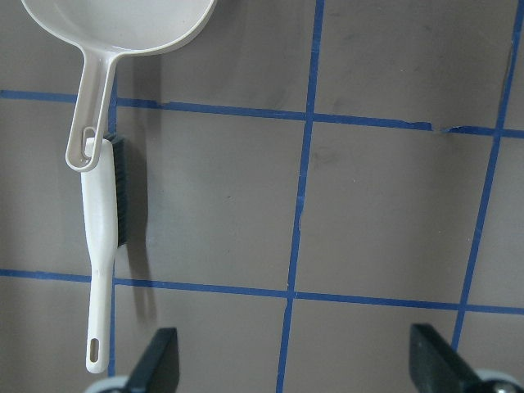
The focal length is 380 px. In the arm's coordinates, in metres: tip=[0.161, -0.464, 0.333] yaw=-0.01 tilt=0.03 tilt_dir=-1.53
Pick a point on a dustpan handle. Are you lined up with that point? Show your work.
Dustpan handle: pixel (90, 118)
Going straight down, the gripper lands at: (274, 206)
Gap right in the picture ≈ -0.194 m
Gap up in the picture ≈ 0.112 m
Picture right, in the arm's axes = (cos(yaw), sin(yaw)) = (cos(-0.01), sin(-0.01)) = (1.000, -0.010)
Picture up, in the arm's axes = (-sin(yaw), cos(yaw)) = (0.010, 1.000)
Move = gap right × picture right + gap up × picture up = -0.194 × (1.000, -0.010) + 0.112 × (0.010, 1.000) = (-0.193, 0.114) m
Goal = tip + move = (0.161, -0.464) + (-0.193, 0.114) = (-0.032, -0.350) m
Length of the move = √((-0.193)² + 0.114²) = 0.224 m
Lined up (within 0.02 m)? 0.224 ≥ 0.02, so no
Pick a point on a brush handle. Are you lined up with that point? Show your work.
Brush handle: pixel (99, 188)
Going straight down, the gripper lands at: (274, 206)
Gap right in the picture ≈ -0.202 m
Gap up in the picture ≈ 0.034 m
Picture right, in the arm's axes = (cos(yaw), sin(yaw)) = (cos(-0.01), sin(-0.01)) = (1.000, -0.010)
Picture up, in the arm's axes = (-sin(yaw), cos(yaw)) = (0.010, 1.000)
Move = gap right × picture right + gap up × picture up = -0.202 × (1.000, -0.010) + 0.034 × (0.010, 1.000) = (-0.202, 0.036) m
Goal = tip + move = (0.161, -0.464) + (-0.202, 0.036) = (-0.041, -0.428) m
Length of the move = √((-0.202)² + 0.036²) = 0.205 m
Lined up (within 0.02 m)? 0.205 ≥ 0.02, so no
